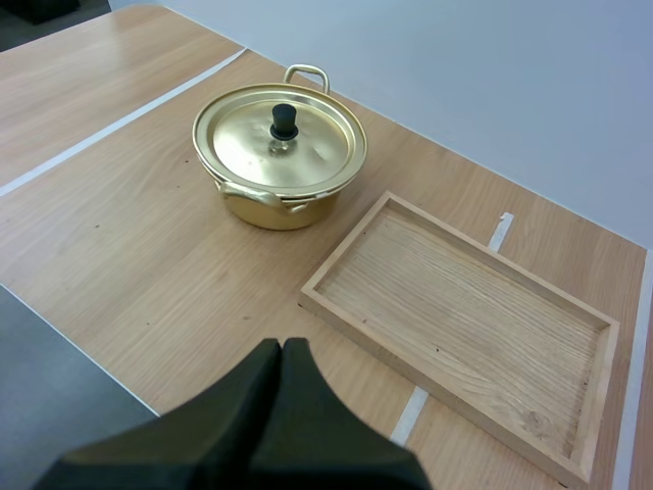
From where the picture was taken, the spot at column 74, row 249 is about thirty-seven centimetres away.
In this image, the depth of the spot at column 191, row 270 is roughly thirty-seven centimetres.
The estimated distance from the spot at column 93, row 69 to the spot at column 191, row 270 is thirty-six centimetres.
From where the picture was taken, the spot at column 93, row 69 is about fifty-three centimetres away.
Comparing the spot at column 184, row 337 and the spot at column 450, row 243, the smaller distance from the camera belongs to the spot at column 184, row 337.
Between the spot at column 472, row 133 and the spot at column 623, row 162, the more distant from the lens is the spot at column 472, row 133.
